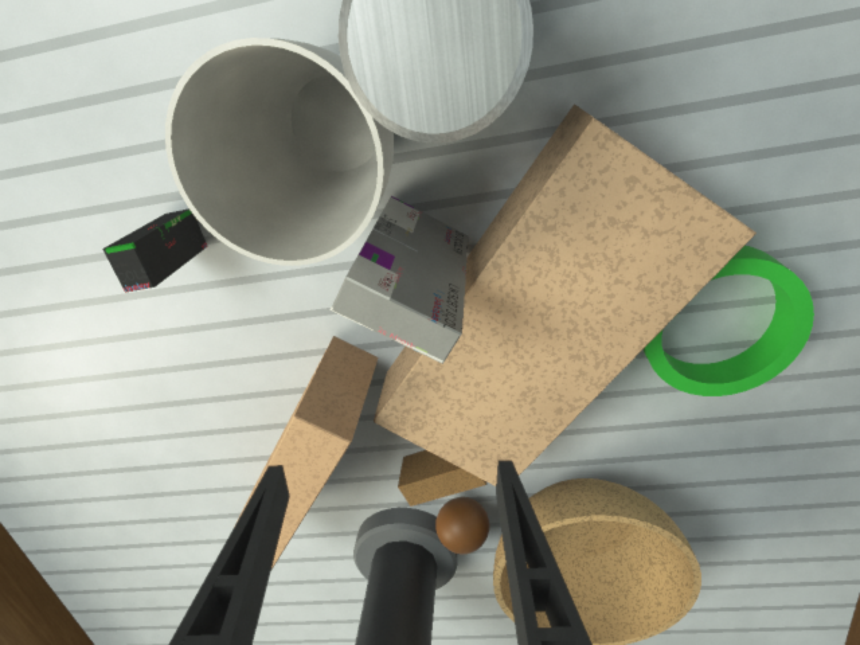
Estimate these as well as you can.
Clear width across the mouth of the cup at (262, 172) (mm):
84
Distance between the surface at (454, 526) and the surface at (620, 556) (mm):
148
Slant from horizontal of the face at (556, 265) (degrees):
0
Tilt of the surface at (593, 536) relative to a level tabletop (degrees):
0
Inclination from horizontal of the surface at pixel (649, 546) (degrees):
54
